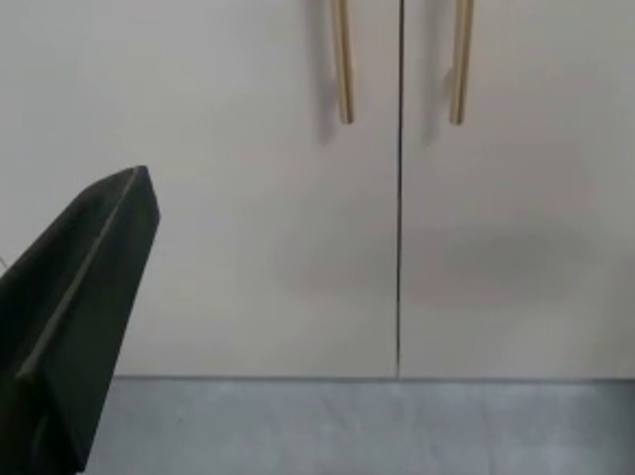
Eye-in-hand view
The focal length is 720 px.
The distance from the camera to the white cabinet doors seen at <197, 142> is 55.9 cm.
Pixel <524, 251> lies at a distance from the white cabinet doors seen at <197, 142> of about 31.6 cm.
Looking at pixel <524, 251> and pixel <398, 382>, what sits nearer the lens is pixel <524, 251>.
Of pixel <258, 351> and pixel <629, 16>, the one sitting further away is pixel <258, 351>.
